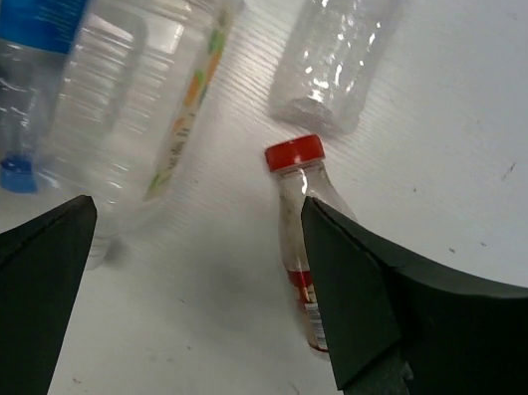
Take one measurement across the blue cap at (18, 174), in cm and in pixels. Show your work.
Actual size ~ 2.9 cm
Edges: (18, 155), (18, 192)
Size in pixels = 192 - 155 = 37 px
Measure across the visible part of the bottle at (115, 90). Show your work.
Actual size ~ 9.1 cm
Edges: (65, 71), (195, 120)
Size in pixels = sqrt((195 - 65)**2 + (120 - 71)**2) = 139 px
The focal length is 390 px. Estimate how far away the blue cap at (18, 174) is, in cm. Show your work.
Distance = focal length * actual size / size in pixels = 390 * 2.9 / 37 = 30.6 cm
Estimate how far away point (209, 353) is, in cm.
31.5
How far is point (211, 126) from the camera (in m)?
0.303
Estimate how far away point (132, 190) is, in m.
0.245
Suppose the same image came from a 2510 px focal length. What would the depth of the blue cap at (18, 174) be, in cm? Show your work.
Distance = focal length * actual size / size in pixels = 2510 * 2.9 / 37 = 196.7 cm
